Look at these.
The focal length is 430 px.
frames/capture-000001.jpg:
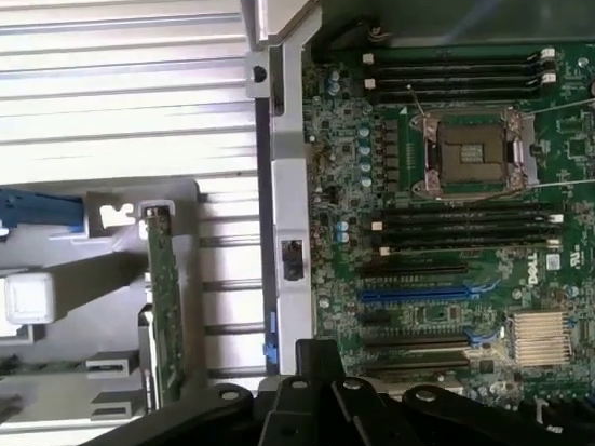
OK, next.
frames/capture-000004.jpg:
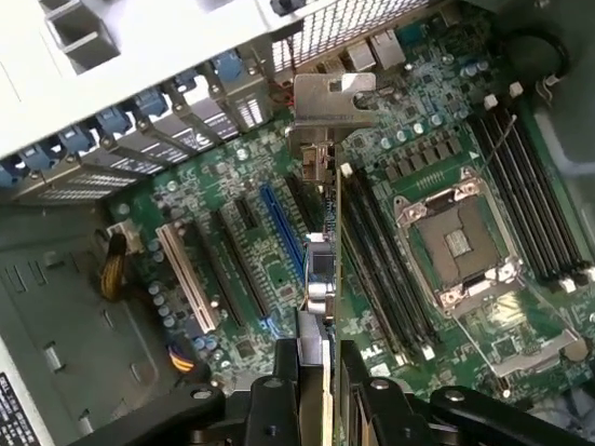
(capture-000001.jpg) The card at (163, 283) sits twelve inches from the camera.
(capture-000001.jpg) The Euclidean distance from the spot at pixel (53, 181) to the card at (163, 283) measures six inches.
